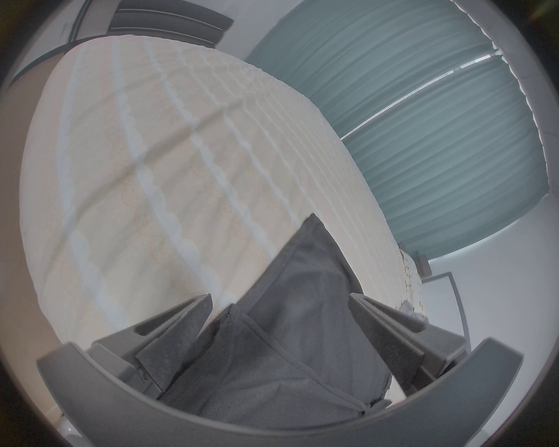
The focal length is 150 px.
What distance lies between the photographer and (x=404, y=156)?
1090 millimetres

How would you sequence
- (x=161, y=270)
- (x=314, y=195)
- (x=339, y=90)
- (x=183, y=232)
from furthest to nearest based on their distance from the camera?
(x=339, y=90), (x=314, y=195), (x=183, y=232), (x=161, y=270)

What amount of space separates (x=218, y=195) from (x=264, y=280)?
0.11m

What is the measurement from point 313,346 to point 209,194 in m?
0.23

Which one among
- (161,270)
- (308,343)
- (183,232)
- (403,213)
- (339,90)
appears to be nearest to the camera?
(161,270)

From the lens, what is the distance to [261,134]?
0.27 m

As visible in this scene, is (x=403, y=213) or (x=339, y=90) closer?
(x=339, y=90)

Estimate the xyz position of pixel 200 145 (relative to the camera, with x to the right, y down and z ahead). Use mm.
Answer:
(-98, -98, 163)

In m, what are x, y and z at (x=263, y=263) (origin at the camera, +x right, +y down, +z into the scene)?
(-0.018, 0.045, 0.167)

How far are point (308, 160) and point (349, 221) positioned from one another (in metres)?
0.21

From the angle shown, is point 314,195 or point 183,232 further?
point 314,195

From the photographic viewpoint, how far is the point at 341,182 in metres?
0.52

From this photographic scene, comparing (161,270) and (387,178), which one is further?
(387,178)

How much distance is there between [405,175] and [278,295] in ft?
5.48

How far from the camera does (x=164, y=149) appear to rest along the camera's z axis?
12.7cm

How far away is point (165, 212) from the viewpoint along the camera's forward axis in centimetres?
11.5

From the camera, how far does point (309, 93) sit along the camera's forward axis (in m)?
1.25

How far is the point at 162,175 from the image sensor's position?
12.1 centimetres

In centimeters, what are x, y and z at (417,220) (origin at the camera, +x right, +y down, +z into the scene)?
(147.7, -3.4, 125.5)

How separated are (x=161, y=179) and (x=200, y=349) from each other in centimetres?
15.1

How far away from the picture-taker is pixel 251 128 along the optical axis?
0.25m

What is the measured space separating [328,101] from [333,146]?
0.97m

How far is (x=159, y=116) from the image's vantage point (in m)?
0.13
